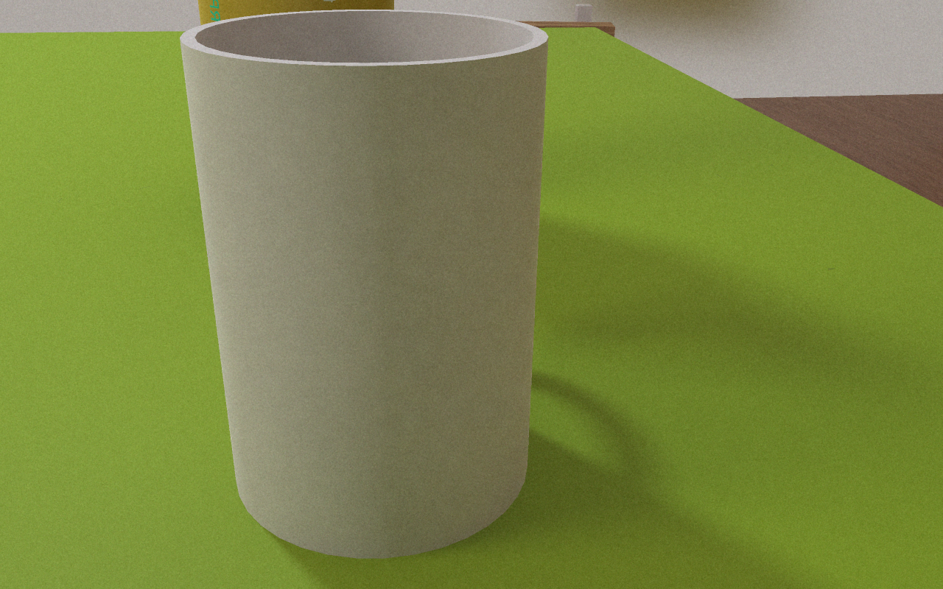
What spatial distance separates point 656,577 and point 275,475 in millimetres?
90

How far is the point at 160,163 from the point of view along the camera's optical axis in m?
0.485

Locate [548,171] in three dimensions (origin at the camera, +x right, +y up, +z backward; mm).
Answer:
(43, 69, -481)

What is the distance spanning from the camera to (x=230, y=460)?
23.5 centimetres

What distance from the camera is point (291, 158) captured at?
0.532 feet

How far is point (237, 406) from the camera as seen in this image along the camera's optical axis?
7.93 inches

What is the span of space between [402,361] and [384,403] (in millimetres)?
11

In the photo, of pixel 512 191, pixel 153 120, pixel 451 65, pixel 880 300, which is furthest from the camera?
pixel 153 120

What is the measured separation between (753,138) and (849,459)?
0.351m

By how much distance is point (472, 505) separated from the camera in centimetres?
20.5

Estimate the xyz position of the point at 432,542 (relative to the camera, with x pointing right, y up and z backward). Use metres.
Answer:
(-0.009, -0.058, -0.203)

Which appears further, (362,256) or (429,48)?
(429,48)

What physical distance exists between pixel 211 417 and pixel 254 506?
51 millimetres

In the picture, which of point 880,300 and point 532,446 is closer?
point 532,446

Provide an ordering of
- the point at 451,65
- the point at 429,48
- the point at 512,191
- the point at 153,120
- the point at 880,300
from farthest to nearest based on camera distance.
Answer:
the point at 153,120 → the point at 880,300 → the point at 429,48 → the point at 512,191 → the point at 451,65

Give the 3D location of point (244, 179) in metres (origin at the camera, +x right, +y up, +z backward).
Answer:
(-0.045, 0.023, -0.169)

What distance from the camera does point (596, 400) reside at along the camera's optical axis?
0.265m

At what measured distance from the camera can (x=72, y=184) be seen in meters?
0.449

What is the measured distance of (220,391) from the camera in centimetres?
26.7

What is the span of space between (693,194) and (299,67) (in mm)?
327

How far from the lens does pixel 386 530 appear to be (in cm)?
19.8

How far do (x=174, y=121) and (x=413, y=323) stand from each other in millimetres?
452
